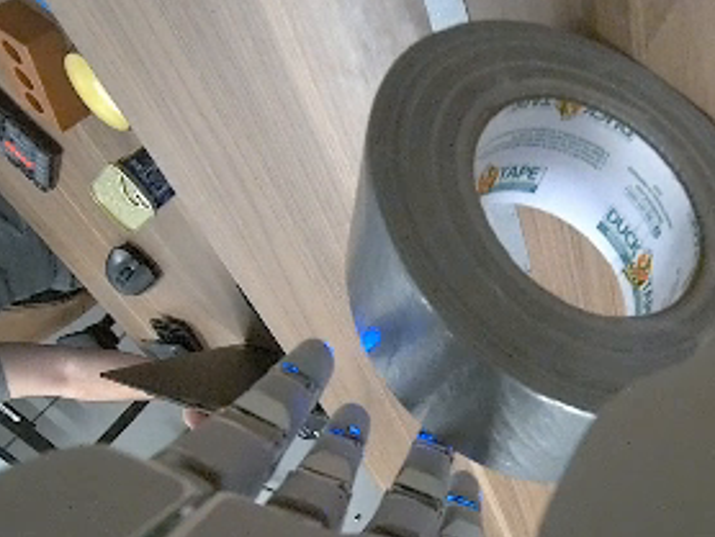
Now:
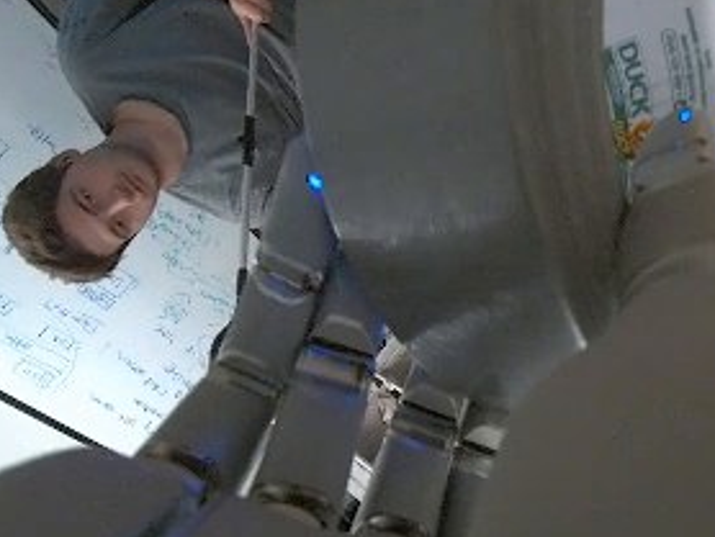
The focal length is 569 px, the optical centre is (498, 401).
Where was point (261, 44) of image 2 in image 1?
out of view
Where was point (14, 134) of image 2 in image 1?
out of view
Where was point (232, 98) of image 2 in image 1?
out of view
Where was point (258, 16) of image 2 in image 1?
out of view
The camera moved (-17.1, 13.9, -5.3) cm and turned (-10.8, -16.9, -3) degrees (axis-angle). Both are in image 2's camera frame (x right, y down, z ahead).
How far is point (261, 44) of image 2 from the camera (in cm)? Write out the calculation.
Same point in image 1: out of view, so can't triangulate
Depth by eye ≈ 120.6 cm
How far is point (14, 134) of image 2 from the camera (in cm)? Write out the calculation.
Same point in image 1: out of view, so can't triangulate
Depth by eye ≈ 138.9 cm
